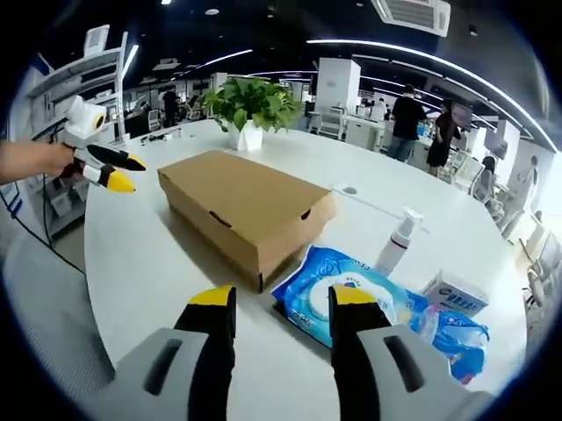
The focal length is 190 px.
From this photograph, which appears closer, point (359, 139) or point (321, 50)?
point (359, 139)

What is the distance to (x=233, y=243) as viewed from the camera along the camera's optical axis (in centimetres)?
19.5

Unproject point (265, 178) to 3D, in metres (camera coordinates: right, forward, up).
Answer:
(-0.024, 0.282, 0.045)

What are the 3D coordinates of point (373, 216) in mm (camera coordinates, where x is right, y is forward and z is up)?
(207, 379, -20)

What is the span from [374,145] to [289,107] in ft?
9.27

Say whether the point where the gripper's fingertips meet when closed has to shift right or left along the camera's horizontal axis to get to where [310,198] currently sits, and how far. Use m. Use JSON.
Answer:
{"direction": "right", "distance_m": 0.026}

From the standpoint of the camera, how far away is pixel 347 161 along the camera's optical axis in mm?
679

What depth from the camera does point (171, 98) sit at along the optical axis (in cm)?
412.6

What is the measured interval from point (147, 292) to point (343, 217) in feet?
1.23

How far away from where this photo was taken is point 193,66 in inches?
176.09

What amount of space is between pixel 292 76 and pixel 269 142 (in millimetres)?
5921

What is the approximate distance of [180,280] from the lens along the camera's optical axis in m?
0.22

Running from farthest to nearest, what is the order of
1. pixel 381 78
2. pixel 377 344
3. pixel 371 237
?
1. pixel 381 78
2. pixel 371 237
3. pixel 377 344

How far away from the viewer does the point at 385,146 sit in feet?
7.79

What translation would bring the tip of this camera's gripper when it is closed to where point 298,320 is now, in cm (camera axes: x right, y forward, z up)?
(0.6, 4.0, -6.4)

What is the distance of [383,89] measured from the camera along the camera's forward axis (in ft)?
14.81

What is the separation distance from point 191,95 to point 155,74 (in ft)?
5.59

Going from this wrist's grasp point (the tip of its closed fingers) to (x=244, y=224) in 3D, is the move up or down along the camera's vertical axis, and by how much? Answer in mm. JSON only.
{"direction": "up", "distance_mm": 37}

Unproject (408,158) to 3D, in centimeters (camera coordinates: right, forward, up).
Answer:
(200.1, 233.5, 77.2)

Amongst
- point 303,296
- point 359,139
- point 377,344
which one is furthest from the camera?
point 359,139

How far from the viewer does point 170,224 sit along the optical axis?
0.31m

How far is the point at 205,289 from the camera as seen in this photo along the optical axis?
21.3 cm

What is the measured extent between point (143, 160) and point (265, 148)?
55.5 cm

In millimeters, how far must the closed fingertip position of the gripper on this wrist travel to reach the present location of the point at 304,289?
76

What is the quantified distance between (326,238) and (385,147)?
8.864 feet

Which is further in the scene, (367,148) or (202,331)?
(367,148)
